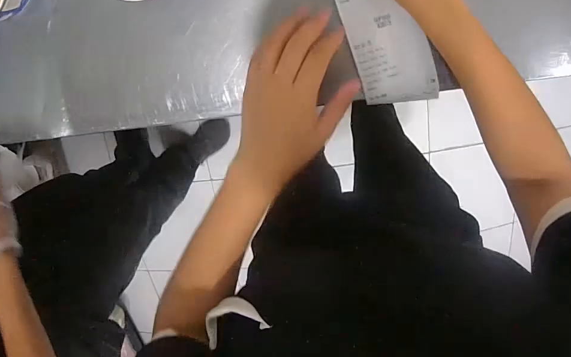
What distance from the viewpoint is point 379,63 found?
0.34 m

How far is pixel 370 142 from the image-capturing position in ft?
2.66

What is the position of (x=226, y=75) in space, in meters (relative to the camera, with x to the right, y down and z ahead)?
(-0.061, -0.102, 0.359)

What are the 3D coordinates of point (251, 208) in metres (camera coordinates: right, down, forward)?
(-0.029, 0.026, 0.315)

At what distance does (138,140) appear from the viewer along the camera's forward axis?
47.57 inches

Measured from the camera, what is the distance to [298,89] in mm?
287

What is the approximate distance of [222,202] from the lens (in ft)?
1.06

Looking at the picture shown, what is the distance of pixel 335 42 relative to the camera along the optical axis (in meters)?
0.29

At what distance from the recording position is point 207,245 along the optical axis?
13.04 inches

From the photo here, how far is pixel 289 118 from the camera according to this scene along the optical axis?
11.49 inches

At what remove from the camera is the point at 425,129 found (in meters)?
1.25

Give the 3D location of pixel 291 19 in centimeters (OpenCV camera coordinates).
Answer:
(0.3, -13.3, 29.0)
